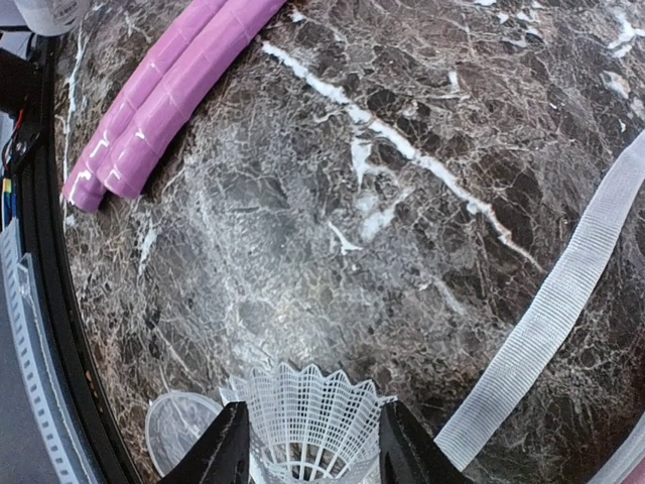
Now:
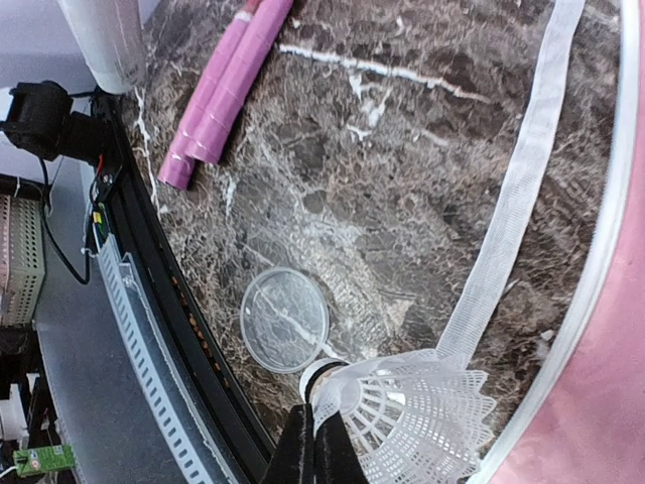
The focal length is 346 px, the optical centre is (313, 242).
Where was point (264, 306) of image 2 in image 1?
[171, 410]
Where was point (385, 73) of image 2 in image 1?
[410, 156]
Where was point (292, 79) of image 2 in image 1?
[267, 104]
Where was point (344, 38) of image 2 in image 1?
[361, 69]
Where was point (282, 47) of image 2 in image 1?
[266, 46]
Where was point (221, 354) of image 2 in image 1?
[119, 432]
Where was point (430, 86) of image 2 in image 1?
[471, 209]
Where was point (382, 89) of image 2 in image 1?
[398, 183]
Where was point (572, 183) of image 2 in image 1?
[589, 409]
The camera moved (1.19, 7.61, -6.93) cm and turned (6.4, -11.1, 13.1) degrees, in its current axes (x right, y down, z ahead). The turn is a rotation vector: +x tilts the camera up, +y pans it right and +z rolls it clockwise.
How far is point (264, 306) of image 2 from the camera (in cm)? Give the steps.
Match in image 1: (171, 410)
Lens distortion: too large to triangulate
Depth ≈ 22.6 cm
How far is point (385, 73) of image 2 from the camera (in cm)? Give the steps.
Match in image 1: (410, 156)
Lens distortion: too large to triangulate
Depth ≈ 19.8 cm
